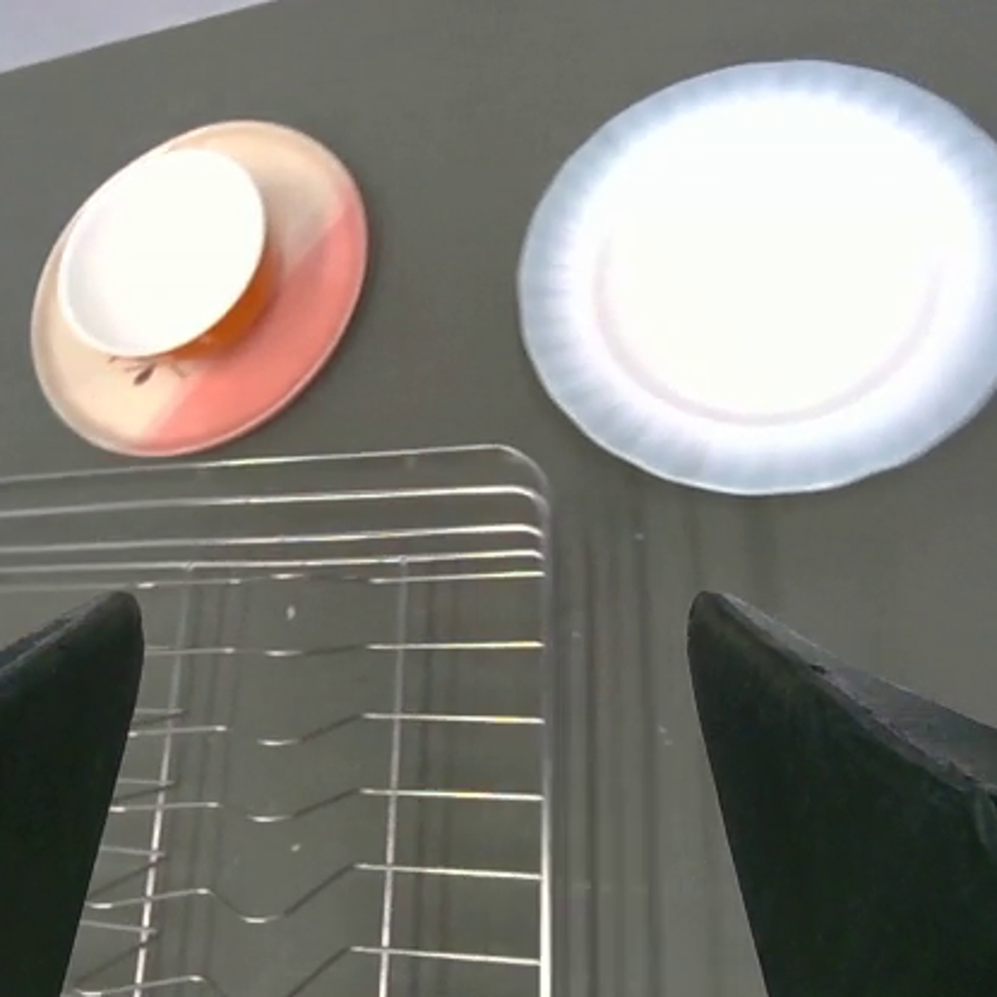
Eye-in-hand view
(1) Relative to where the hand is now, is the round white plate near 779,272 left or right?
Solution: Right!
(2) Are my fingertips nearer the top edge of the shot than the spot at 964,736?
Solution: Yes.
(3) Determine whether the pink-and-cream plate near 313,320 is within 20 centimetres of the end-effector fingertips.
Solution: No.
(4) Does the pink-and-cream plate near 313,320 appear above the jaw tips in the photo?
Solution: Yes.
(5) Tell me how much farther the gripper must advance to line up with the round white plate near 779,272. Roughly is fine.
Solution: Approximately 10 inches.
